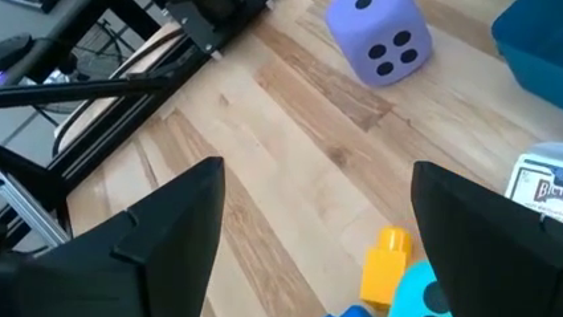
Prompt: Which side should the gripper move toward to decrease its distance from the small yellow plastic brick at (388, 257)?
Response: right

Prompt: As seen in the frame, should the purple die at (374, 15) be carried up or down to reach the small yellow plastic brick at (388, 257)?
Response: down

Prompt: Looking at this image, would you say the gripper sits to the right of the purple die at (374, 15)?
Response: no

